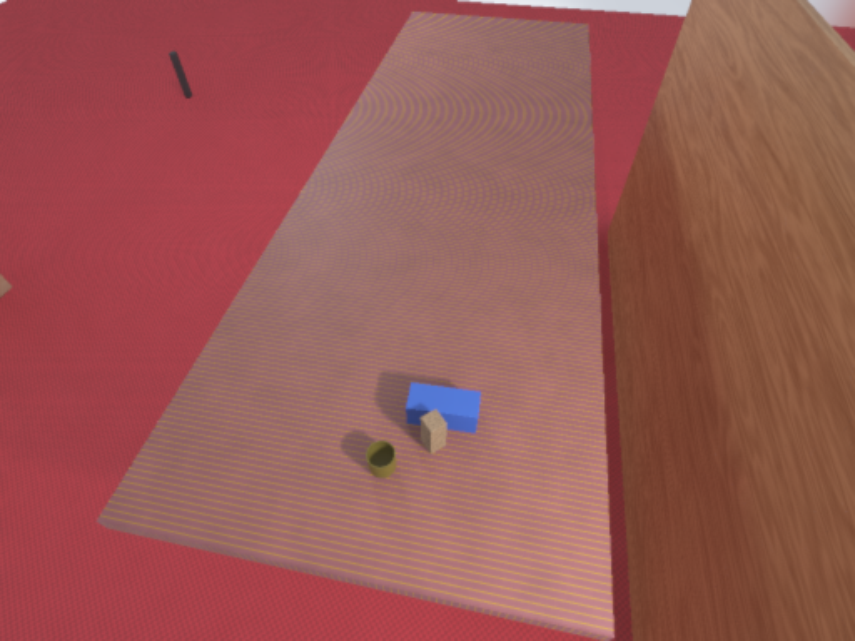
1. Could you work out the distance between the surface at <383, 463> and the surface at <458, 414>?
11 centimeters.
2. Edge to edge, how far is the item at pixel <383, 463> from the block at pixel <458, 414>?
5 centimeters.
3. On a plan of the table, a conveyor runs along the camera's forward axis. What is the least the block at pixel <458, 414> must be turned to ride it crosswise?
9°.
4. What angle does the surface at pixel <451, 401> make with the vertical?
90°.
